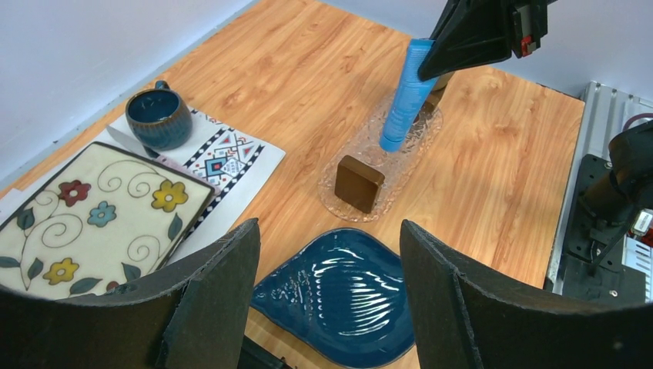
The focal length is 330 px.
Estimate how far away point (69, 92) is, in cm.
51.7
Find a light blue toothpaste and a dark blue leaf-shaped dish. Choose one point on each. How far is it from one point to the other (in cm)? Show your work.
Light blue toothpaste: at (406, 96), depth ≈ 34.3 cm
Dark blue leaf-shaped dish: at (346, 296), depth ≈ 39.0 cm
Gap across the image ≈ 23.0 cm
Depth gap = 39.0 - 34.3 = 4.7 cm
Total distance = √(gap across the image² + depth gap²) = √(23.0² + 4.7²) = 23.5 cm
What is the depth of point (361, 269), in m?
0.41
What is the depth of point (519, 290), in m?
0.08
